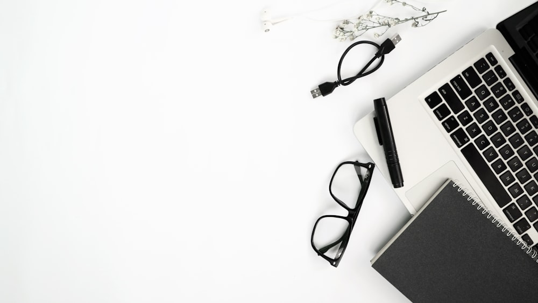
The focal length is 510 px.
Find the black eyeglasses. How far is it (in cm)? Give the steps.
Pixel: (350, 200)
Edges: (324, 258), (359, 162)
Apparent span = √((359 − 324)² + (258 − 162)²) = 102 px
True span ≈ 13.7 cm
Depth = focal length × true span / apparent span = 510 × 13.7 / 102 = 68.5 cm
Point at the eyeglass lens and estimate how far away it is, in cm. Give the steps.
Pixel: (348, 183)
Edges: (343, 203), (353, 164)
Apparent span = √((353 − 343)² + (203 − 164)²) = 40 px
True span ≈ 5.3 cm
Depth = focal length × true span / apparent span = 510 × 5.3 / 40 = 67.6 cm
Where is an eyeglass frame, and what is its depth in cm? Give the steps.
Pixel: (350, 211)
Edges: (327, 261), (363, 163)
Apparent span = √((363 − 327)² + (261 − 163)²) = 104 px
True span ≈ 13.8 cm
Depth = focal length × true span / apparent span = 510 × 13.8 / 104 = 67.7 cm
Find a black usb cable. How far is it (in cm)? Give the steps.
Pixel: (349, 80)
Edges: (312, 96), (399, 36)
Apparent span = √((399 − 312)² + (96 − 36)²) = 106 px
True span ≈ 13.8 cm
Depth = focal length × true span / apparent span = 510 × 13.8 / 106 = 66.4 cm
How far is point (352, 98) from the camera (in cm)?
68.0
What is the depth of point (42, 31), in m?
0.68
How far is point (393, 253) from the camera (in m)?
0.66
